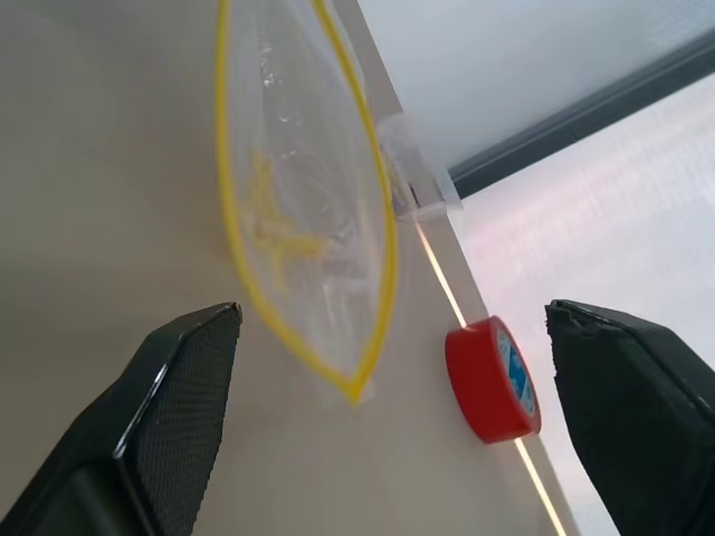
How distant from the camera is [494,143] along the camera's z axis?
2.791 ft

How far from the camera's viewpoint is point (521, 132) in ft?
2.71

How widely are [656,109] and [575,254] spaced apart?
0.884ft

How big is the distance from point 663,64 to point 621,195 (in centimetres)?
23.2

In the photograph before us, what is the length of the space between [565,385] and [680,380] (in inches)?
1.12

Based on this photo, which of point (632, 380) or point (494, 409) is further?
point (494, 409)

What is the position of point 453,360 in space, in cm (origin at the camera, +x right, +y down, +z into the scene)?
(9.8, 8.8, 42.6)

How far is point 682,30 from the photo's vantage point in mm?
707

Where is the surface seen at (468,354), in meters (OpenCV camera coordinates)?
(0.112, 0.082, 0.421)

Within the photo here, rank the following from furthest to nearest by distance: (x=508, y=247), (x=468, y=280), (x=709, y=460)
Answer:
1. (x=508, y=247)
2. (x=468, y=280)
3. (x=709, y=460)

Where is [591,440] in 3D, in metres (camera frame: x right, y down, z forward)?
(0.043, 0.031, 0.078)

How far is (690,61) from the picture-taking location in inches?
28.07

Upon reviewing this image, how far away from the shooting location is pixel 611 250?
0.74m

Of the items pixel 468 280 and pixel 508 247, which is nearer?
pixel 468 280

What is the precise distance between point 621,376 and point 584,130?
2.736 feet

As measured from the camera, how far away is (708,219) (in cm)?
67.6

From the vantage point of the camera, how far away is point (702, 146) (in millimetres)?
689

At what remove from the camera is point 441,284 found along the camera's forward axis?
0.50 m

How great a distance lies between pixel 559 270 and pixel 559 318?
30.23 inches

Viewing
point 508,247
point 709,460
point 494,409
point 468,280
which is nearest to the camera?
point 709,460

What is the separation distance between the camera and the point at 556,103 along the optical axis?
0.80m

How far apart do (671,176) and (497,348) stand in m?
0.53
